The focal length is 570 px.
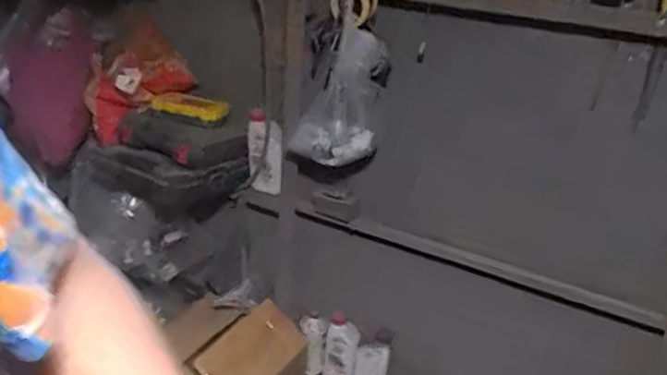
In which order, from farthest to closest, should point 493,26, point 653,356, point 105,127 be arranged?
1. point 105,127
2. point 653,356
3. point 493,26

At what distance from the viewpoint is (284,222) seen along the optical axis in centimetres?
169.6

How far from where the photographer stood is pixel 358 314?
1725 mm

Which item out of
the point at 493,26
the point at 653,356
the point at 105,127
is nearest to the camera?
the point at 493,26

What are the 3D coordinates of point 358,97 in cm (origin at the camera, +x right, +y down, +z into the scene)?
(5.8, -20.6, 130.5)

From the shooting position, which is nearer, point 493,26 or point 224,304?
point 493,26

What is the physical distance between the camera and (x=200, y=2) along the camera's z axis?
156.3cm

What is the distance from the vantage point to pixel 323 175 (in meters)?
1.58

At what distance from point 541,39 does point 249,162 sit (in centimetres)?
81.4

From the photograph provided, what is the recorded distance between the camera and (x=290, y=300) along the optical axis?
5.915 feet

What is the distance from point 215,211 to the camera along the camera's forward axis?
68.16 inches

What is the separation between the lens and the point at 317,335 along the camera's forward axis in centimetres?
167.3

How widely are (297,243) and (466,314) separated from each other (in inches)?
20.78

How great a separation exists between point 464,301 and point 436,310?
97 mm

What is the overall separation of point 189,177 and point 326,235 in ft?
1.41

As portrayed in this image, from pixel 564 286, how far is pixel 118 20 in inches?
56.20

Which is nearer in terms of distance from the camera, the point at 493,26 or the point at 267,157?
the point at 493,26

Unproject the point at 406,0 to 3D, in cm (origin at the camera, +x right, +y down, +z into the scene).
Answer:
(16.8, -43.3, 132.3)

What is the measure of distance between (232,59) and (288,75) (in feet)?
0.63

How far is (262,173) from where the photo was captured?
5.273ft

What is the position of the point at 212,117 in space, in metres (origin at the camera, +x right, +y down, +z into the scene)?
(-0.336, -0.194, 1.593)

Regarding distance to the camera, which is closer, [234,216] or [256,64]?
[256,64]

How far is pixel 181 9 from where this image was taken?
63.28 inches
